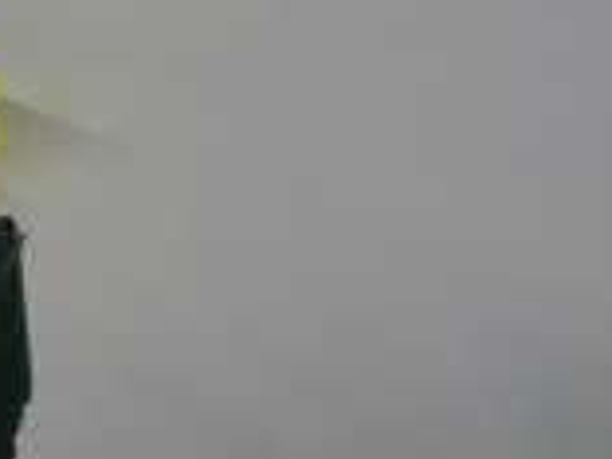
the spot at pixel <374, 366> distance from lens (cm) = 16.2
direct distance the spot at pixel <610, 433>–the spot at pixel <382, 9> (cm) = 13.9
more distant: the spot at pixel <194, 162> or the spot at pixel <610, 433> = spot at pixel <194, 162>
